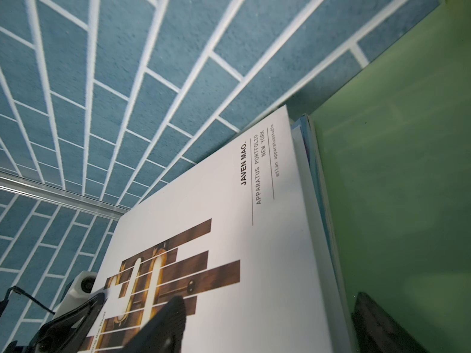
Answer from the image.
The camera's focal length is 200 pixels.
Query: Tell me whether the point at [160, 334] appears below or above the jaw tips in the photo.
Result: The point at [160, 334] appears below the jaw tips in the photo.
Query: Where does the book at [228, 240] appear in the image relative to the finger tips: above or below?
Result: In the image, the book at [228, 240] is above the finger tips.
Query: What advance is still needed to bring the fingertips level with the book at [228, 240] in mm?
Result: Something like 55 mm.
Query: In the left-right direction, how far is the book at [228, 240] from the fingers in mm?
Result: Just about 28 mm to the left.
